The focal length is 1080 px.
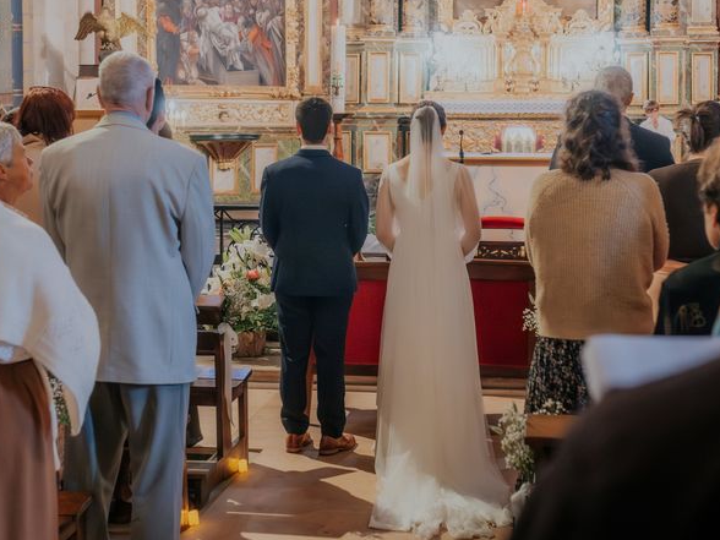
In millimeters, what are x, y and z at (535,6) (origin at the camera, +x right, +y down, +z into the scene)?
(2022, -3029, 12373)

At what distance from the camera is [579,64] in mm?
12354

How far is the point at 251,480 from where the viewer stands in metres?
5.12

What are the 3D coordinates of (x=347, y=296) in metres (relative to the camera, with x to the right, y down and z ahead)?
(-0.06, 0.13, 5.36)

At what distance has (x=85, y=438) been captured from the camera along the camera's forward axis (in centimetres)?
356

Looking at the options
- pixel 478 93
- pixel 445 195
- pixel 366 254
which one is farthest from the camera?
pixel 478 93

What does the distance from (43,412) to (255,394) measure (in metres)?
4.41

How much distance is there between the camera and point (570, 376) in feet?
12.4

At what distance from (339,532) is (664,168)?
1.98m

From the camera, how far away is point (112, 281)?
3369 millimetres

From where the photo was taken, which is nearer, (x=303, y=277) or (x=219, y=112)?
(x=303, y=277)

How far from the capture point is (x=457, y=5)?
1264 centimetres

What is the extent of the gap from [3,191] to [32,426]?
112 cm

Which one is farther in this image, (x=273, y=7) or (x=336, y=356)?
(x=273, y=7)

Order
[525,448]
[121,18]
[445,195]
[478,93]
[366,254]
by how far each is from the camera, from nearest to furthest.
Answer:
[525,448] < [445,195] < [366,254] < [121,18] < [478,93]

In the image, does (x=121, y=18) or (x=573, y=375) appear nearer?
(x=573, y=375)

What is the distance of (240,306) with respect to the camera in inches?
298

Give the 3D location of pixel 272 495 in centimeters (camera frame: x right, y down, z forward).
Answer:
(-40, 102, 489)

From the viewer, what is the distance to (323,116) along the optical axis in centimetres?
522

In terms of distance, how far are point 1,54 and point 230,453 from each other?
8.86 metres

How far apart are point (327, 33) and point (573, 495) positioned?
12497 mm

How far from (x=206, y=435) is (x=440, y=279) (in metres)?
1.97

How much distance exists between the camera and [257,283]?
7.55m
